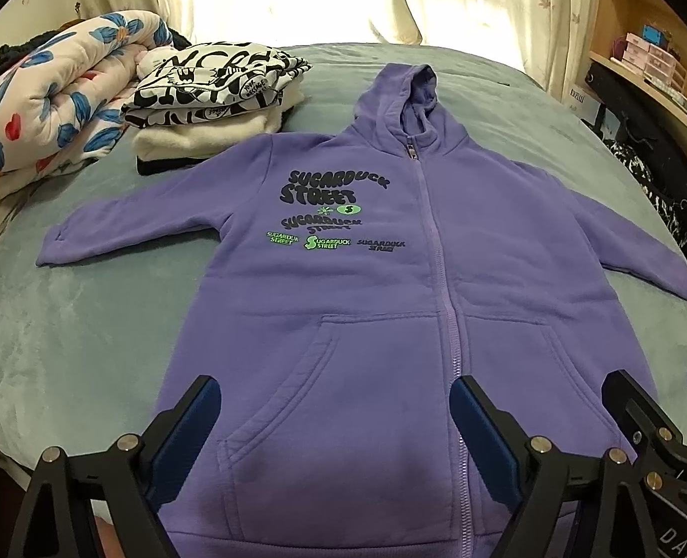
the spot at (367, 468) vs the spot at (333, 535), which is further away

Farther: the spot at (367, 468)

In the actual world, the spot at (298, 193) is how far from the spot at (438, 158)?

Close to 223 mm.

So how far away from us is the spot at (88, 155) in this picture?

I'd say 506 mm.

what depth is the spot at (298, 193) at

Close to 374 mm.

